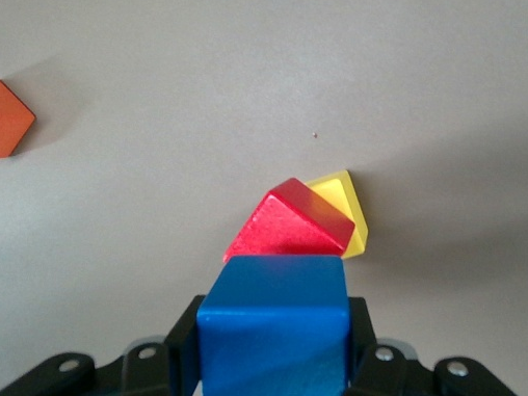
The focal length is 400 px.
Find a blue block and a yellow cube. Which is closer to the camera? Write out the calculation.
Blue block: at (274, 312), depth ~ 12.7 cm
Yellow cube: at (334, 187), depth ~ 24.8 cm
Depths: 12.7 < 24.8
Closer: blue block
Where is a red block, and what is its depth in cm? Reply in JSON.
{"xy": [292, 222], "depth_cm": 19.8}
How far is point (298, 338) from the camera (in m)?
0.13
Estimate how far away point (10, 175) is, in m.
0.35
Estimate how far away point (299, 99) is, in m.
0.29
